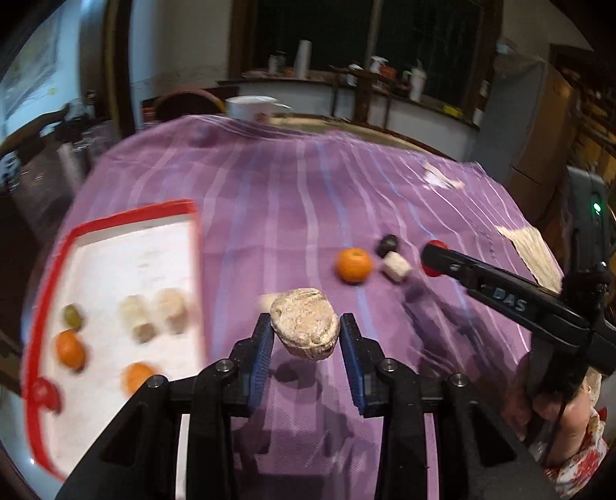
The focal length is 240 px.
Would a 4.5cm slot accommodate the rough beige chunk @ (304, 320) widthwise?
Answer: Yes.
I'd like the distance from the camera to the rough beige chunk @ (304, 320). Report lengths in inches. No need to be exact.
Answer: Around 4in.
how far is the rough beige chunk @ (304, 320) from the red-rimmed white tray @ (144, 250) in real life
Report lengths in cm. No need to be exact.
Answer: Roughly 23cm.
